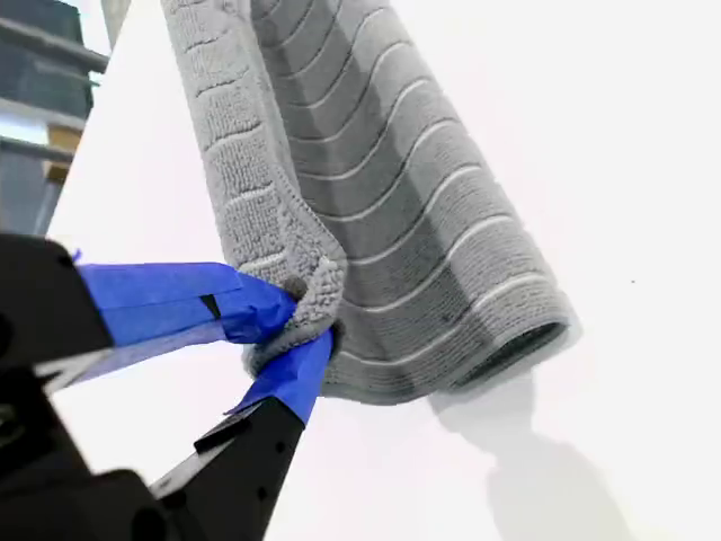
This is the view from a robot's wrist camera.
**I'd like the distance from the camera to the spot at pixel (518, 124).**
19.3 cm

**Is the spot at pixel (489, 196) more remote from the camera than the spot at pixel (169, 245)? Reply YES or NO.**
NO

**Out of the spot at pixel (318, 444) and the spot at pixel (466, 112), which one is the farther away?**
The spot at pixel (318, 444)

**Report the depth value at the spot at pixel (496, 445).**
19.3 cm

